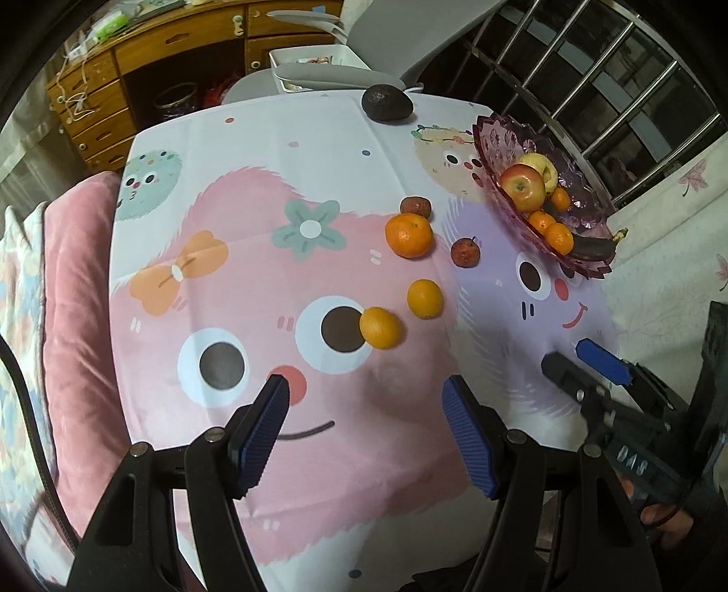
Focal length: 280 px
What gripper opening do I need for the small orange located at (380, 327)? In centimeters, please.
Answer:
I'd estimate 3.4 centimeters.
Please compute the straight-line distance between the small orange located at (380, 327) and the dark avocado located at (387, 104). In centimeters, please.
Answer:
approx 30.0 centimeters
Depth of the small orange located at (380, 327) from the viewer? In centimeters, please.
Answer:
About 22.4 centimeters from the camera.
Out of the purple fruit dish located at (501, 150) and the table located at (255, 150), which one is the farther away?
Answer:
The purple fruit dish is deeper.
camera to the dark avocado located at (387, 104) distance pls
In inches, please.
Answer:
11.9 inches from the camera.
